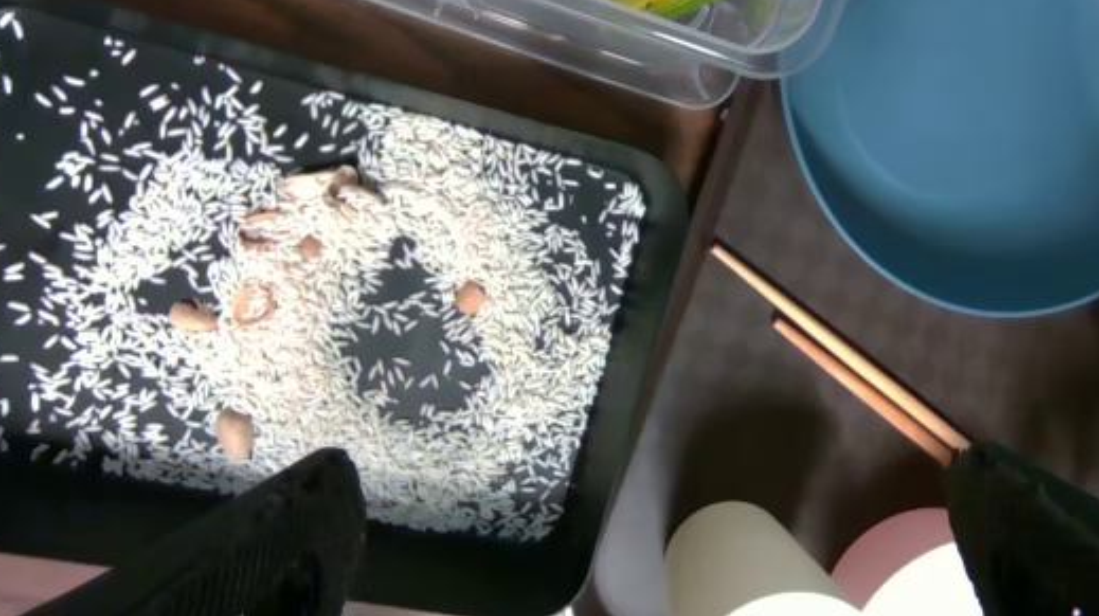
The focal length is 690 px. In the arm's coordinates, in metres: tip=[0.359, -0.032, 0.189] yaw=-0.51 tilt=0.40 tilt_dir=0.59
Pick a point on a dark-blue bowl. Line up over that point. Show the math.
Dark-blue bowl: at (1019, 102)
Going straight down, the gripper lands at: (558, 270)
Offset right in the picture ≈ 0.208 m
Offset up in the picture ≈ 0.075 m
Picture right, in the arm's axes = (cos(yaw), sin(yaw)) = (cos(-0.51), sin(-0.51)) = (0.873, -0.488)
Picture up, in the arm's axes = (-sin(yaw), cos(yaw)) = (0.488, 0.873)
Move = offset right * picture right + offset up * picture up = 0.208 * (0.873, -0.488) + 0.075 * (0.488, 0.873) = (0.218, -0.036) m
Goal = tip + move = (0.359, -0.032) + (0.218, -0.036) = (0.577, -0.068) m
Distance to move = sqrt(0.218^2 + (-0.036)^2) = 0.221 m
Lined up before the move (within 0.02 m)? 0.221 >= 0.02, so no
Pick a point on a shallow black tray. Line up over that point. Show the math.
Shallow black tray: at (60, 513)
Going straight down, the gripper lands at: (558, 270)
Offset right in the picture ≈ -0.186 m
Offset up in the picture ≈ -0.087 m
Picture right, in the arm's axes = (cos(yaw), sin(yaw)) = (cos(-0.51), sin(-0.51)) = (0.873, -0.488)
Picture up, in the arm's axes = (-sin(yaw), cos(yaw)) = (0.488, 0.873)
Move = offset right * picture right + offset up * picture up = -0.186 * (0.873, -0.488) + (-0.087) * (0.488, 0.873) = (-0.205, 0.015) m
Goal = tip + move = (0.359, -0.032) + (-0.205, 0.015) = (0.154, -0.017) m
Distance to move = sqrt((-0.205)^2 + 0.015^2) = 0.206 m
Lined up before the move (within 0.02 m)? 0.206 >= 0.02, so no
